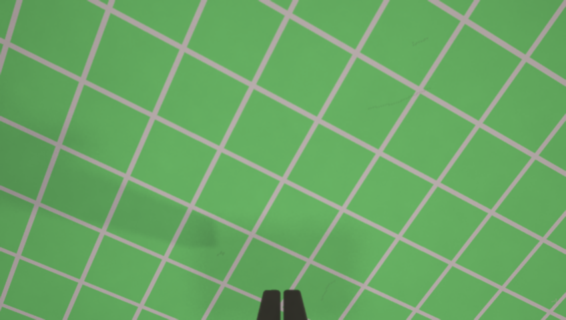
Q: How far across, left or right, is the spot at x=113, y=190 from the jaws?
A: From here, 6.8 cm left.
Q: How far across, left or right, is the spot at x=330, y=67 from the jaws?
A: From here, 1.8 cm right.
Q: How far across, left or right, is the spot at x=510, y=303 from the jaws?
A: From here, 10.5 cm right.
Q: How far ahead of the fingertips, in the direction they point, is the spot at x=113, y=190?
A: 3.0 cm from the fingertips.
Q: Compute the distance along the gripper's forward axis from the finger tips to the spot at x=510, y=303.
A: Around 2.9 cm forward.
Q: Teleop check: in the wrist view, should I jog up or down to line up with the spot at x=330, y=67, and how far?
A: 8.1 cm up relative to the gripper axis.
